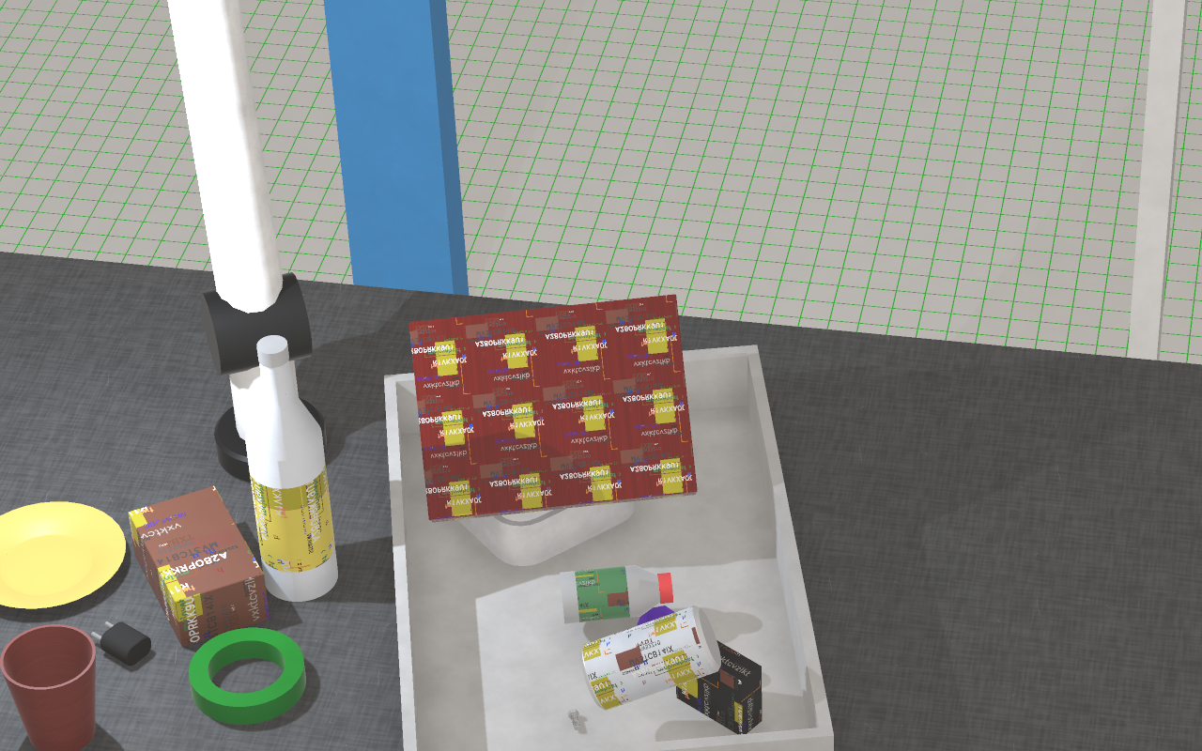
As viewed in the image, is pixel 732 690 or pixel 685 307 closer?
pixel 732 690

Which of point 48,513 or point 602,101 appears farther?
point 602,101

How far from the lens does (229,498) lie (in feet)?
11.707

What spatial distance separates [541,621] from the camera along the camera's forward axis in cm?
339.4

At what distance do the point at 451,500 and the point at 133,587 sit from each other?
1.136 feet

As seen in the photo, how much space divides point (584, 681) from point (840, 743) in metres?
0.264

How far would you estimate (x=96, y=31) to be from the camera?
5984 mm

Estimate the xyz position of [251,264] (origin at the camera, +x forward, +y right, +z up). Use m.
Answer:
(3.456, -0.357, 0.114)

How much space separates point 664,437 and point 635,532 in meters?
0.137

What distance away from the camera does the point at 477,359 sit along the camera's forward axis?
341.3 centimetres

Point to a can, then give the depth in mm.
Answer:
(650,658), 3186 mm

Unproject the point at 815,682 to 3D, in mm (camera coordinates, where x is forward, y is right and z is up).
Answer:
(3205, 203, -290)

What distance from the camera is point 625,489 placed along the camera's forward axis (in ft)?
11.156

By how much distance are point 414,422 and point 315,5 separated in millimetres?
2517

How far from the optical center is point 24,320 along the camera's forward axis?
382.9 centimetres

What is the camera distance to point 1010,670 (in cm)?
331.6

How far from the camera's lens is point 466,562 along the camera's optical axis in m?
3.469

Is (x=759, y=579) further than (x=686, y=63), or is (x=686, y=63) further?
(x=686, y=63)
